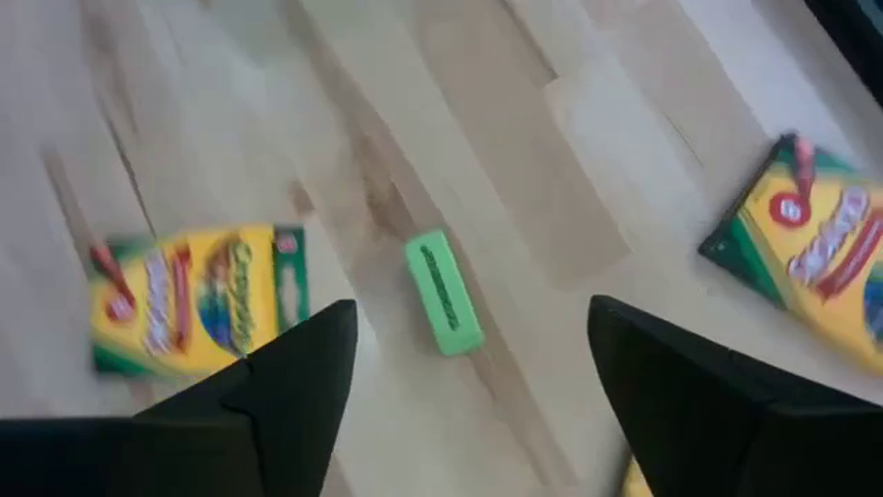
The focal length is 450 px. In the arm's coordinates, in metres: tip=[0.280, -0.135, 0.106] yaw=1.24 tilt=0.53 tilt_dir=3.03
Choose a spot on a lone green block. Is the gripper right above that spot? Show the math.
Lone green block: at (442, 289)
Where the gripper would land: (488, 319)
Error right in the image ~ -0.022 m
Error up in the image ~ 0.014 m
Image right, in the arm's axes = (cos(yaw), sin(yaw)) = (cos(1.24), sin(1.24)) = (0.325, 0.946)
Image up, in the arm's axes = (-sin(yaw), cos(yaw)) = (-0.946, 0.325)
Move = error right * image right + error up * image up = -0.022 * (0.325, 0.946) + 0.014 * (-0.946, 0.325) = (-0.020, -0.016) m
New position = tip + move = (0.280, -0.135) + (-0.020, -0.016) = (0.260, -0.151) m
Distance to move = sqrt((-0.020)**2 + (-0.016)**2) = 0.026 m
Lined up (within 0.02 m)? 0.026 >= 0.02, so no
